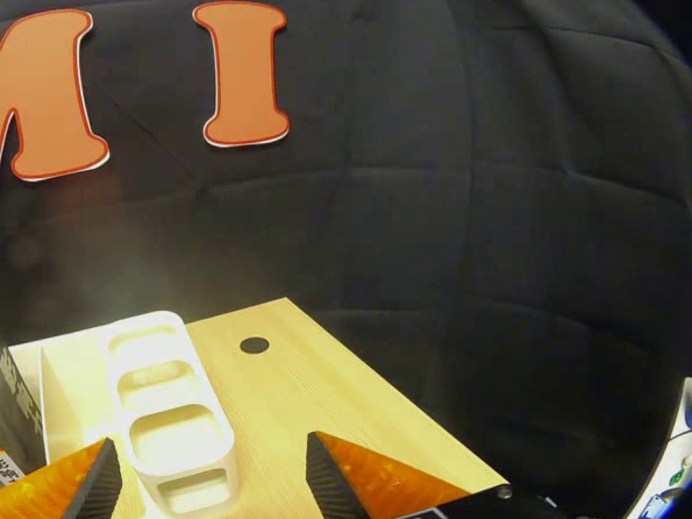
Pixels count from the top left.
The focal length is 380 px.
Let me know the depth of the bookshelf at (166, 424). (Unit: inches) 11
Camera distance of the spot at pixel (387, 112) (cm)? 74
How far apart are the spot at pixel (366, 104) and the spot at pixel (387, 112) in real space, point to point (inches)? 2
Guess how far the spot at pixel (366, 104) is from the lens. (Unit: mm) 709
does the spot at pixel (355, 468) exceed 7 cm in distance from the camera yes
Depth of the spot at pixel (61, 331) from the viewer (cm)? 53
